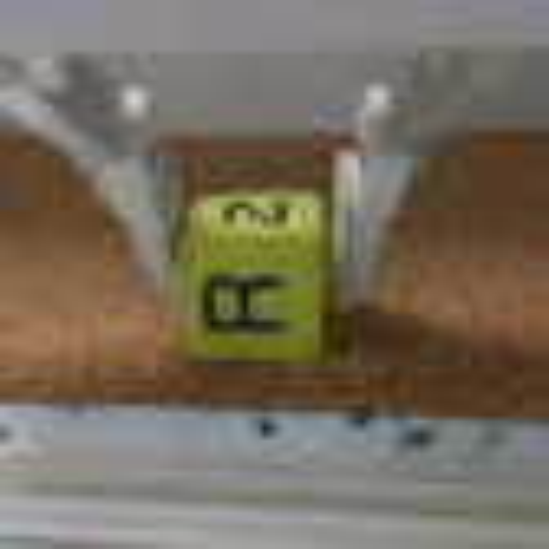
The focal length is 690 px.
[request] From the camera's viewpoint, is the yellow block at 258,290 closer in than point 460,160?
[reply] yes
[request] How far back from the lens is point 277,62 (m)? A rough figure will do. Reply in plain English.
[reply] Point 277,62 has a depth from the camera of 0.43 metres.
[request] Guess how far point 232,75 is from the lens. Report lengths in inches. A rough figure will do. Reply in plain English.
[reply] The distance from the camera to point 232,75 is 17 inches.
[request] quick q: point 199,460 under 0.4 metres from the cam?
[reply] yes
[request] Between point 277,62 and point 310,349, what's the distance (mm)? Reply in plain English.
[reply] As the crow flies, point 277,62 to point 310,349 is 293 millimetres.
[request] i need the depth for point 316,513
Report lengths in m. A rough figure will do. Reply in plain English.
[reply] The depth of point 316,513 is 0.14 metres.
